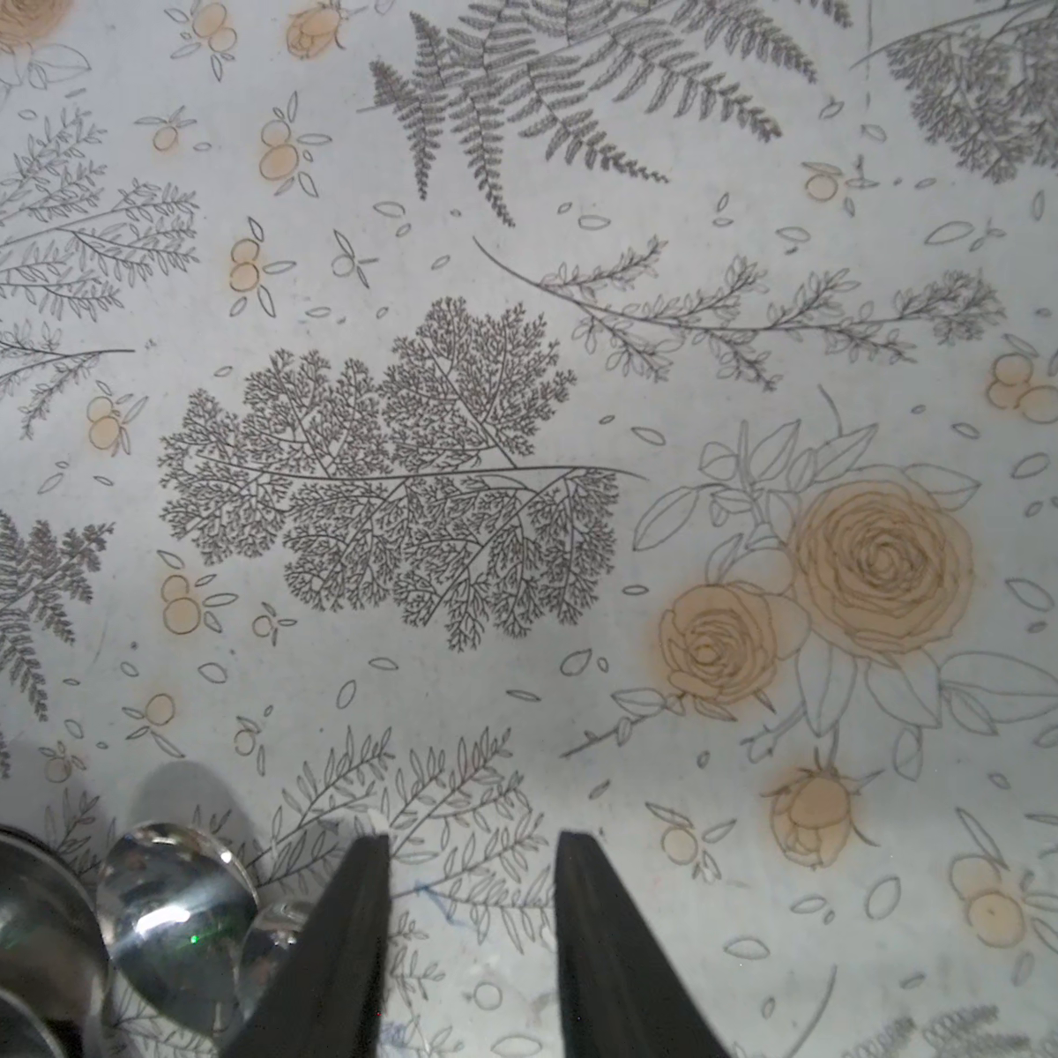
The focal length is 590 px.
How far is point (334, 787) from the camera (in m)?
0.150
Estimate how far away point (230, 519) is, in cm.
16.7
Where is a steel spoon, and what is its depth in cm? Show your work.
Position in the image: (176, 894)
Edge pixels: (98, 907), (243, 941)
Size in the image = sqrt((243 - 98)^2 + (941 - 907)^2) = 149 px
Real size ≈ 3.4 cm
Distance = focal length * real size / size in the image = 590 * 3.4 / 149 = 13.5 cm
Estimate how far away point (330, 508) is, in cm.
16.2
